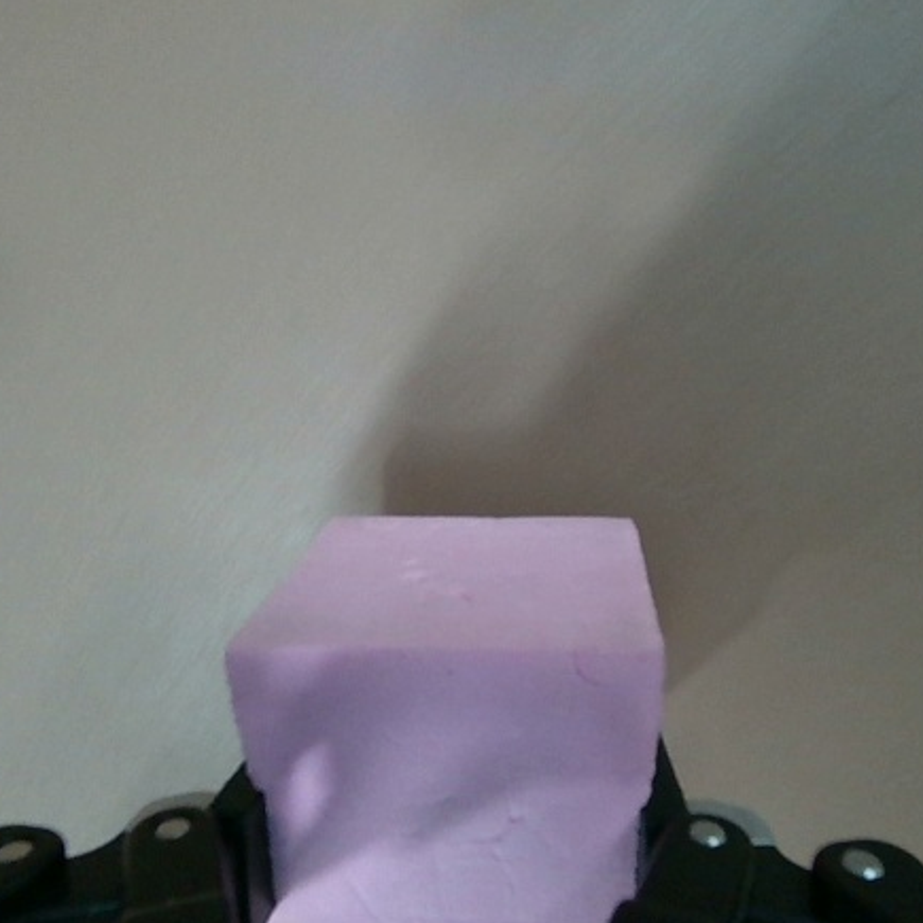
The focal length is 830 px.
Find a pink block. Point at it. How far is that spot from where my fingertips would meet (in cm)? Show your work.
Where the fingertips would meet: at (466, 777), depth ≈ 16.4 cm
Pink block: at (448, 682), depth ≈ 12.0 cm
Forward = object depth − fingertip depth = 12.0 − 16.4 = -4.4 cm
Right of the fingertips ≈ 0.0 cm
Down from the fingertips ≈ -3.1 cm
Straight-line distance = √(forward² + right² + down²) = √((-4.4)² + 0.0² + (-3.1)²) = 5.4 cm
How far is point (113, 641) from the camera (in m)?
0.204
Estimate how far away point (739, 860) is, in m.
0.108
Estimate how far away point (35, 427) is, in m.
0.193
